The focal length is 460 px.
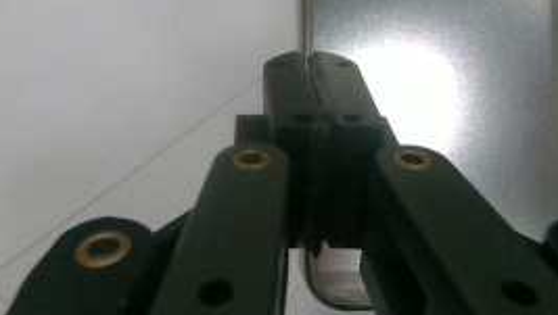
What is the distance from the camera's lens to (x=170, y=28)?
0.277 metres

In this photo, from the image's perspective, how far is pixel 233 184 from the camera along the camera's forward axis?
73mm

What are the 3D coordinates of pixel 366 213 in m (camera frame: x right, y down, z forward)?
(0.017, 0.011, 0.086)

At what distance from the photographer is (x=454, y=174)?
7.6 cm

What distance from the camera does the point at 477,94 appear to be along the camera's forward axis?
0.148 m

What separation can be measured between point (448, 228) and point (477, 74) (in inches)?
4.05

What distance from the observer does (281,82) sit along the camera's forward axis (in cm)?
10.1

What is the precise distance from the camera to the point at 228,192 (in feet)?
0.234

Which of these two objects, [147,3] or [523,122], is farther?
[147,3]

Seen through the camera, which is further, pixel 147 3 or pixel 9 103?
pixel 147 3

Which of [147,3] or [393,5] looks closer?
[393,5]

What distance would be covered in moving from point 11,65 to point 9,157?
2.42 inches

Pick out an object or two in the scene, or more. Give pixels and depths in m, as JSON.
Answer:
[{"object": "shiny case", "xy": [448, 15], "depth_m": 0.152}]

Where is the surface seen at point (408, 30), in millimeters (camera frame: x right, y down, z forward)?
(44, -43, 150)

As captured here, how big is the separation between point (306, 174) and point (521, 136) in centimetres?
9.2

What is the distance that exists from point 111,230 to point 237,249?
20mm

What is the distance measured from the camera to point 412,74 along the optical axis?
0.486ft

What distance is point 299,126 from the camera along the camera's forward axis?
0.280ft
